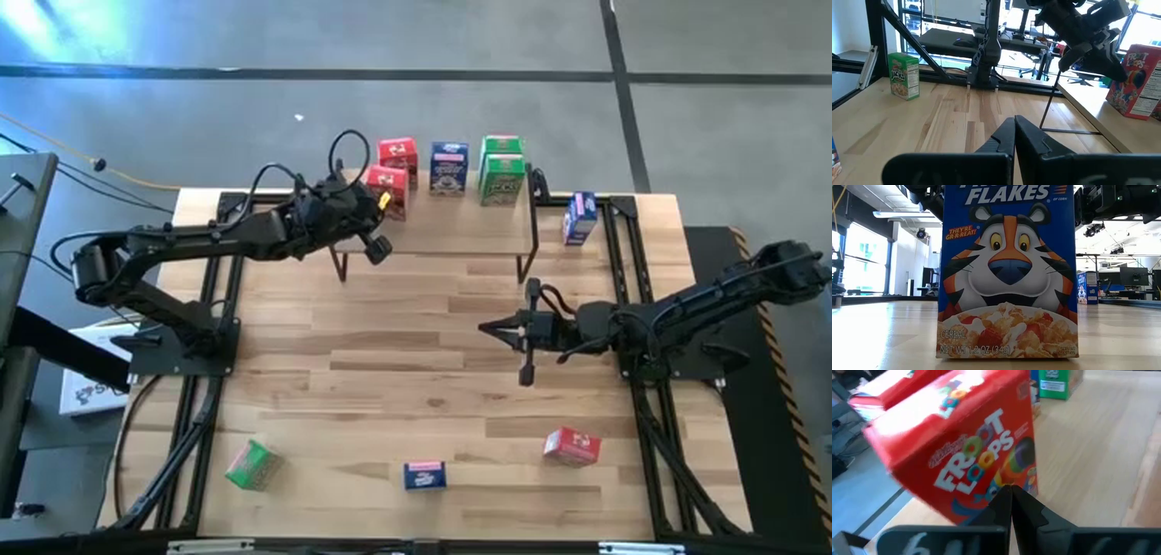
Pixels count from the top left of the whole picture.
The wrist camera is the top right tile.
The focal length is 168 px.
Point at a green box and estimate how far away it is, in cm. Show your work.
Location: (904, 76)
Endpoints: (902, 52), (905, 99)
Size in pixels = √((905 − 902)² + (99 − 52)²) = 47 px
Actual size ≈ 13.2 cm
Depth = focal length × actual size ÷ size in pixels = 168 × 13.2 ÷ 47 = 47.2 cm
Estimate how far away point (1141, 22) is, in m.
3.735
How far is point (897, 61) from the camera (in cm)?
45.1
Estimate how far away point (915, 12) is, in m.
3.125
